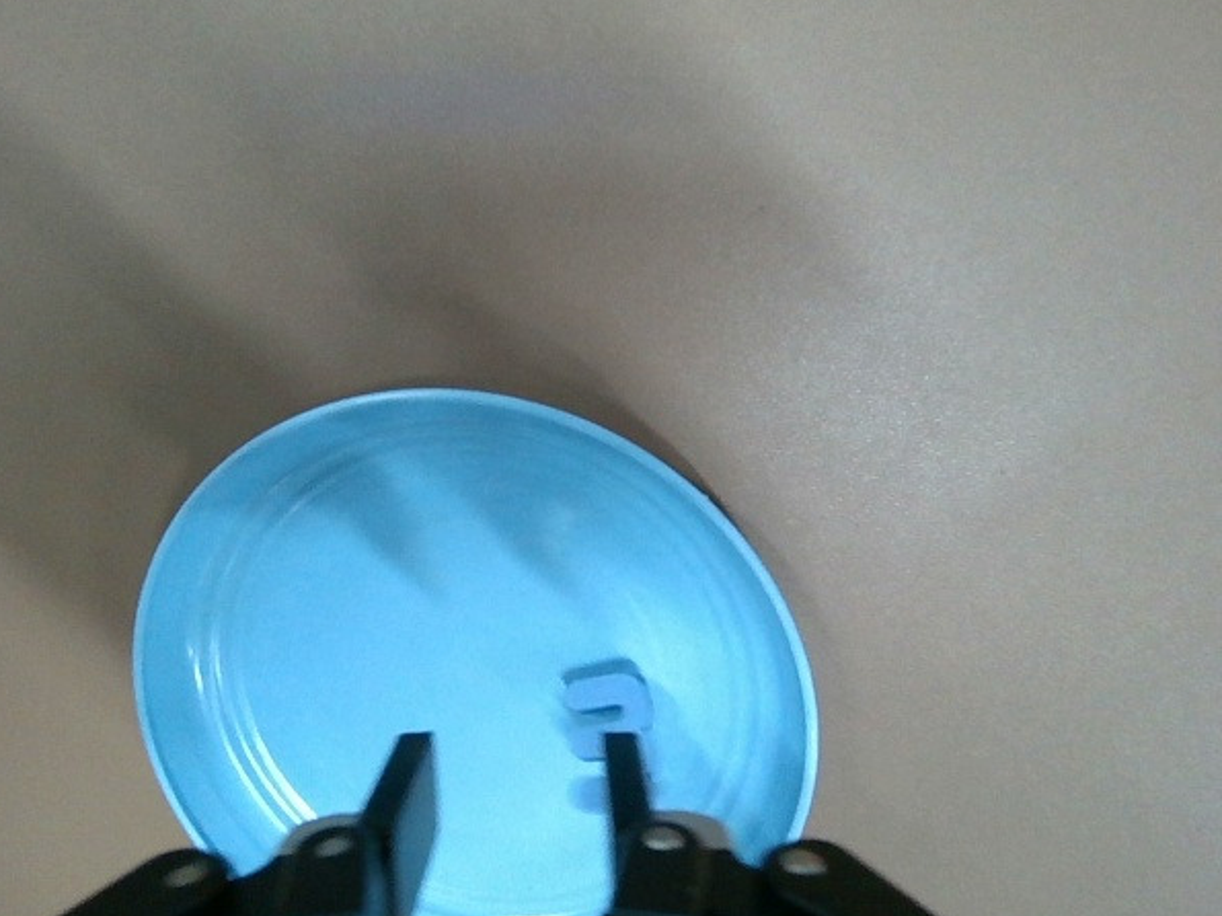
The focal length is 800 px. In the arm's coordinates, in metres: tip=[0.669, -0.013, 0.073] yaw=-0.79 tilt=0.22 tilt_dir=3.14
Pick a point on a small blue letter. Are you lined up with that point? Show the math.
Small blue letter: at (604, 701)
Spot straight below the gripper: (567, 621)
Offset right in the picture ≈ 0.011 m
Offset up in the picture ≈ -0.025 m
Picture right, in the arm's axes = (cos(yaw), sin(yaw)) = (cos(-0.79), sin(-0.79)) = (0.704, -0.710)
Picture up, in the arm's axes = (-sin(yaw), cos(yaw)) = (0.710, 0.704)
Move = offset right × picture right + offset up × picture up = 0.011 × (0.704, -0.710) + (-0.025) × (0.710, 0.704) = (-0.010, -0.025) m
Target = tip + move = (0.669, -0.013) + (-0.010, -0.025) = (0.659, -0.038) m
Length of the move = √((-0.010)² + (-0.025)²) = 0.027 m
Lined up (within 0.02 m)? 0.027 ≥ 0.02, so no
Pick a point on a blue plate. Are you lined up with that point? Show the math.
Blue plate: at (239, 543)
Spot straight below the gripper: (567, 621)
Offset right in the picture ≈ -0.096 m
Offset up in the picture ≈ 0.023 m
Picture right, in the arm's axes = (cos(yaw), sin(yaw)) = (cos(-0.79), sin(-0.79)) = (0.704, -0.710)
Picture up, in the arm's axes = (-sin(yaw), cos(yaw)) = (0.710, 0.704)
Move = offset right × picture right + offset up × picture up = -0.096 × (0.704, -0.710) + 0.023 × (0.710, 0.704) = (-0.051, 0.084) m
Target = tip + move = (0.669, -0.013) + (-0.051, 0.084) = (0.618, 0.071) m
Length of the move = √((-0.051)² + 0.084²) = 0.098 m
Lined up (within 0.02 m)? 0.098 ≥ 0.02, so no
